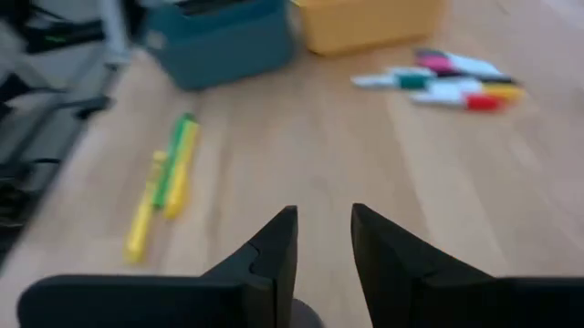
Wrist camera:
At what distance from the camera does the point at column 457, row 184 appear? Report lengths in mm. The point at column 457, row 184 has a depth from the camera of 259 millimetres.
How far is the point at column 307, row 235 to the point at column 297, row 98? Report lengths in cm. The 3D distance between the point at column 307, row 235 and the point at column 297, row 98 comes to 18.8 centimetres.
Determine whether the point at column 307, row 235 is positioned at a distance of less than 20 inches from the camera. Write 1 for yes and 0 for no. 1
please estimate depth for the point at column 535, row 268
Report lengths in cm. The point at column 535, row 268 sits 20.8 centimetres from the camera.
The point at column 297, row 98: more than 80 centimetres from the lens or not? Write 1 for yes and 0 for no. 0
